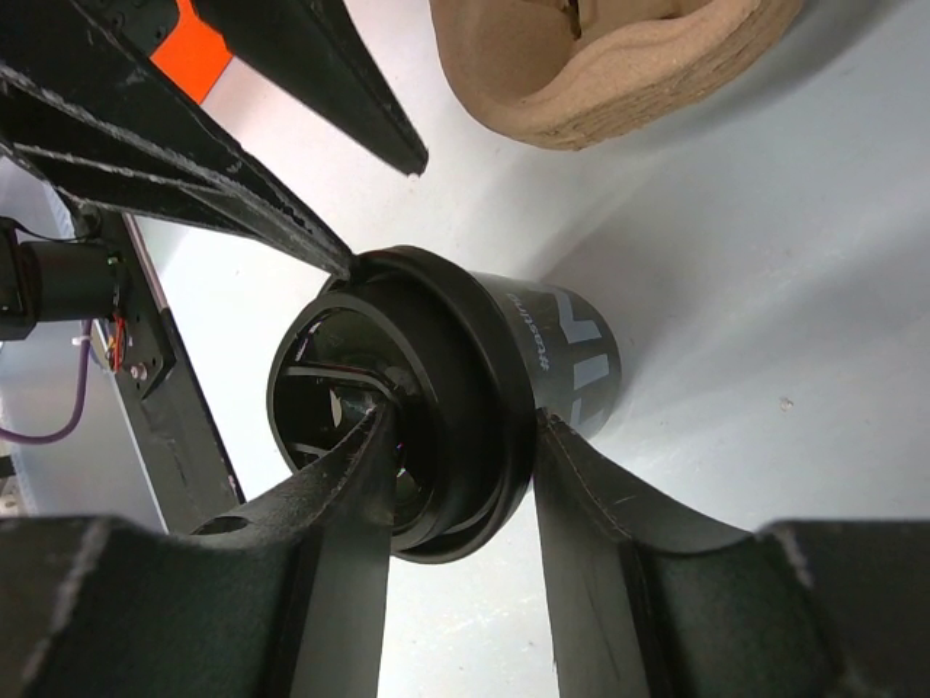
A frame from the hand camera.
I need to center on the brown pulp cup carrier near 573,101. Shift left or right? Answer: Should be right.
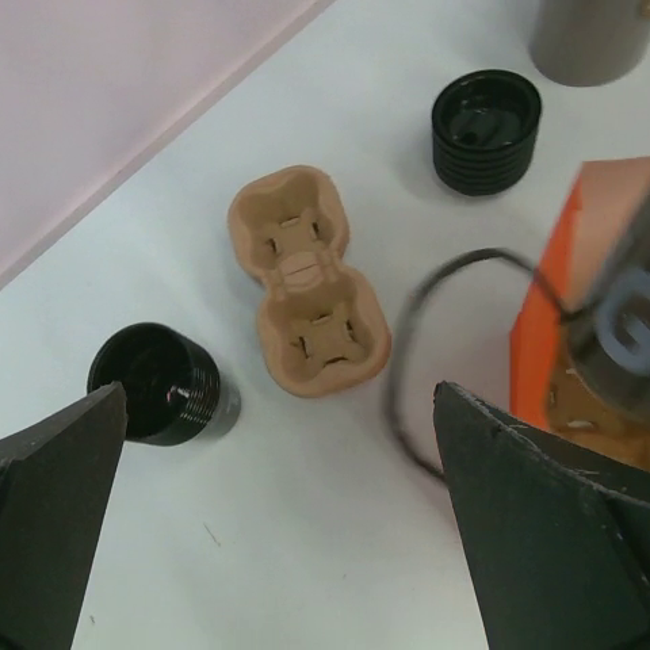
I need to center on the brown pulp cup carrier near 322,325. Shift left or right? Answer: Should be right.
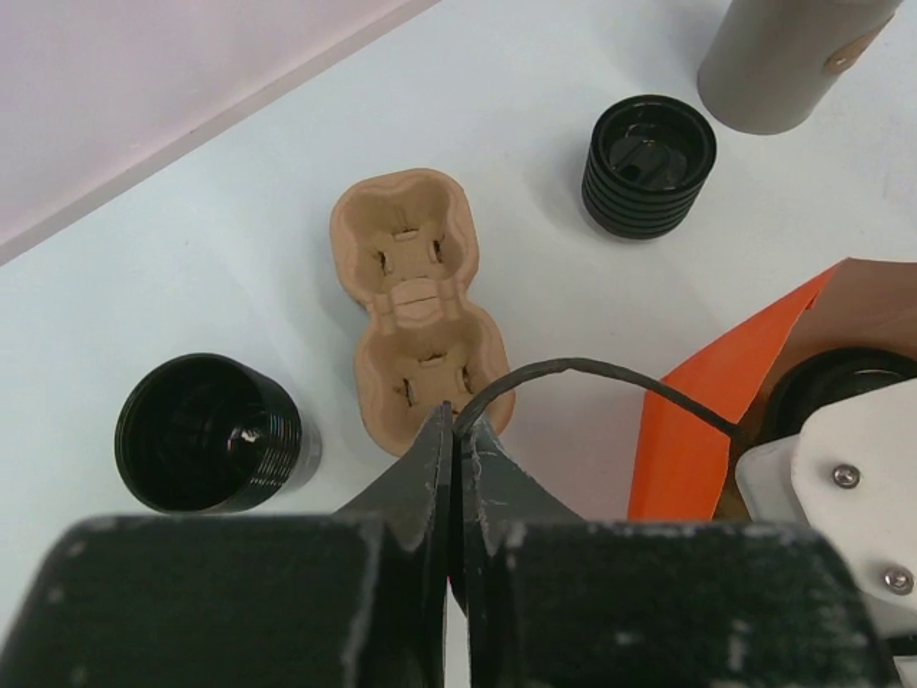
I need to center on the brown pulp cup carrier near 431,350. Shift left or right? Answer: Should be left.
